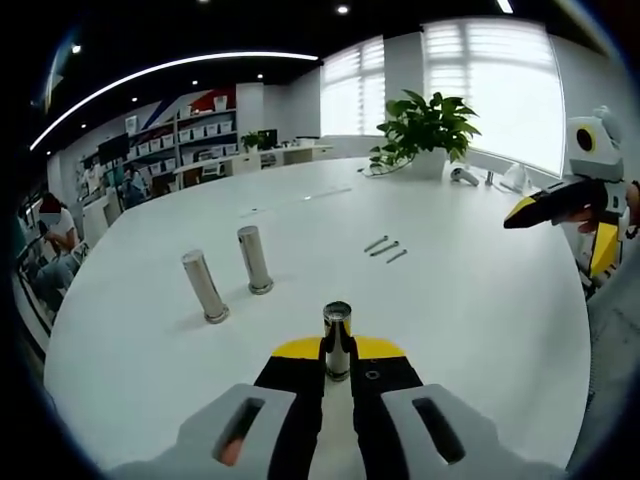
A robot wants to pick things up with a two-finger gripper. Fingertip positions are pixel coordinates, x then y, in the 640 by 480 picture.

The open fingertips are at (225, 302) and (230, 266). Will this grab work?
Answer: No

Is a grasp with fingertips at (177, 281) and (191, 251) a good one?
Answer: No

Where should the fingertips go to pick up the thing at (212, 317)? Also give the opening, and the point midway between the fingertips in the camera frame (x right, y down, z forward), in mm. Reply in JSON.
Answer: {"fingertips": [[183, 296], [224, 277]], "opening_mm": 41, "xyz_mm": [-109, 36, 151]}

